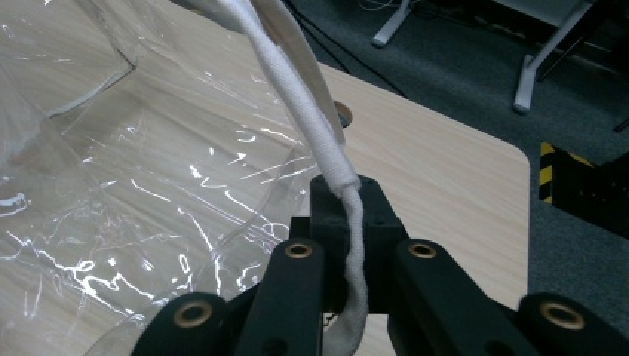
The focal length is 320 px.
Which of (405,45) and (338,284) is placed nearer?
(338,284)

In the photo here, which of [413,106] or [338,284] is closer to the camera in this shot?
[338,284]

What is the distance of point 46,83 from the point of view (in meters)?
0.349

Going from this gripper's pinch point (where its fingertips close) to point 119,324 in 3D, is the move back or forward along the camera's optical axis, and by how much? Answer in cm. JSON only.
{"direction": "forward", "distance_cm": 12.3}

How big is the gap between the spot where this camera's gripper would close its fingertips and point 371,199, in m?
0.023

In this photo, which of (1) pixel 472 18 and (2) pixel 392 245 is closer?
(2) pixel 392 245

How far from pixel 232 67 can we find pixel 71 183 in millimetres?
224

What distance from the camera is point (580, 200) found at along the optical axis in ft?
4.046

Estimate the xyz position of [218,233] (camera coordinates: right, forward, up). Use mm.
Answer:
(-84, 286, -50)

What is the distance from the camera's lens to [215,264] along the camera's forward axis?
0.884 ft

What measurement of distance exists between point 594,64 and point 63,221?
2.417 meters

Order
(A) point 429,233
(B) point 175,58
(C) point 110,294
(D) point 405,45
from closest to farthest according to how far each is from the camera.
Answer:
(C) point 110,294 < (A) point 429,233 < (B) point 175,58 < (D) point 405,45

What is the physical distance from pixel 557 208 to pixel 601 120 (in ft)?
2.369

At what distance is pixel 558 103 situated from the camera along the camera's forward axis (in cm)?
158.9

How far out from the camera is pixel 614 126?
1.550 metres

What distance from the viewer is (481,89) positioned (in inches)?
60.99

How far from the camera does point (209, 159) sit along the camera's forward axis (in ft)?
1.083

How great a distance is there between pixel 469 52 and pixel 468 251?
5.659 ft

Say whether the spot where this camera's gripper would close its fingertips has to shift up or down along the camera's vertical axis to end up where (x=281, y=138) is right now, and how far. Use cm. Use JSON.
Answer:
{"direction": "up", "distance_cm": 5.0}

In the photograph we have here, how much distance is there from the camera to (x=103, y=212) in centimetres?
28.0

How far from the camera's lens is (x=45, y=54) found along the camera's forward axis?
37.4 centimetres

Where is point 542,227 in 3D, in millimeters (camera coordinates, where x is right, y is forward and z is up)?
(815, 1142, -179)

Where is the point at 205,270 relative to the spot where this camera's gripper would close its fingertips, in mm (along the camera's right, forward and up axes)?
(-98, 153, -70)

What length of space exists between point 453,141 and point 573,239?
1071mm

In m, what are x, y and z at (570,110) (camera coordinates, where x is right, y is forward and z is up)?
(1.261, 1.573, 0.331)

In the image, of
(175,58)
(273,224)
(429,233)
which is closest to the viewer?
(273,224)

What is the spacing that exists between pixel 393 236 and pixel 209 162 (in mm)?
281
